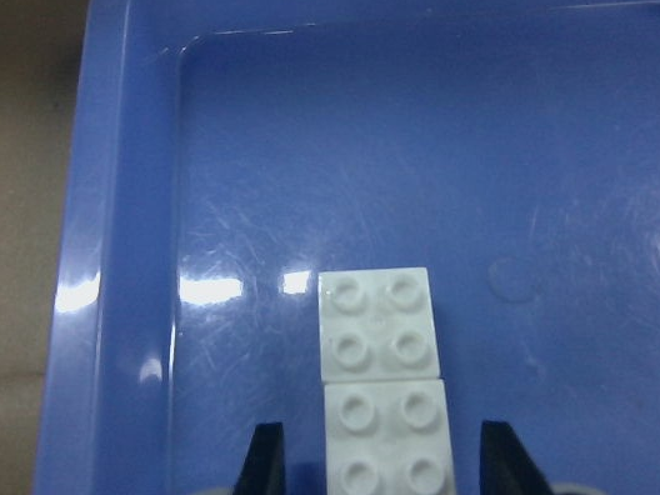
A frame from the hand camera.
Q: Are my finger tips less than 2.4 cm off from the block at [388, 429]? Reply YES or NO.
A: YES.
